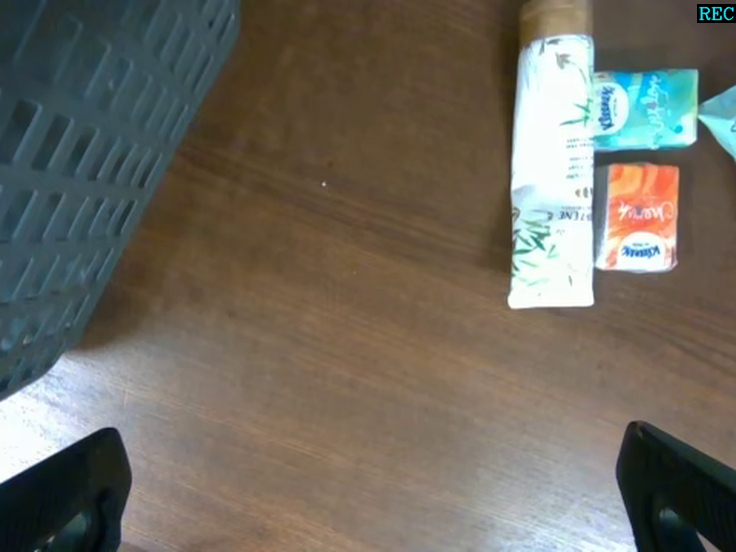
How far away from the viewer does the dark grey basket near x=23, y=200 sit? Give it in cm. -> 22.6 cm
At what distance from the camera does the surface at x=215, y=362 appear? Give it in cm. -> 39.0 cm
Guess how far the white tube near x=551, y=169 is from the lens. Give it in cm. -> 33.5 cm
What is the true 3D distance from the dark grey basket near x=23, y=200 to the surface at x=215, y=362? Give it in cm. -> 19.6 cm
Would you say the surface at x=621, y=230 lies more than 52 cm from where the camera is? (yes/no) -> no
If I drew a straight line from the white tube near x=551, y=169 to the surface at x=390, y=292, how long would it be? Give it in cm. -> 14.5 cm
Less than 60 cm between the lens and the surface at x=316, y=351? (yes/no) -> yes
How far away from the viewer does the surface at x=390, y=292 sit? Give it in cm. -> 38.2 cm
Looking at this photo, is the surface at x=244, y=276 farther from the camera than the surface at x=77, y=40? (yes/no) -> yes
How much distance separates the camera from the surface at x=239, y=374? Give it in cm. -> 39.0 cm
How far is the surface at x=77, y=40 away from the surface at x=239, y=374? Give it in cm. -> 25.5 cm
